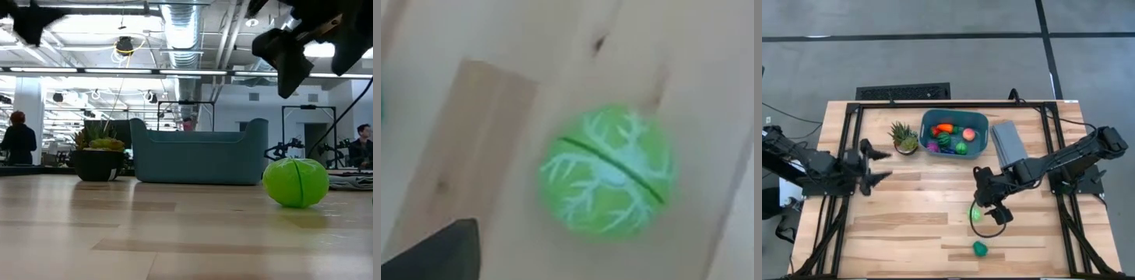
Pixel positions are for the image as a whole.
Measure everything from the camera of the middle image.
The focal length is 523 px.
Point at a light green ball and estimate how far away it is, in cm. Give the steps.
Pixel: (606, 170)
Opposite edges: (582, 233), (634, 112)
Span in the image = sqrt((634 - 582)^2 + (233 - 112)^2) = 132 px
True span: about 4.7 cm
Distance from the camera = focal length * true span / span in the image = 523 * 4.7 / 132 = 18.6 cm
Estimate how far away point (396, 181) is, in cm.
22.8
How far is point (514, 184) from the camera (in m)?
0.224
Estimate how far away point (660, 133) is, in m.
0.190
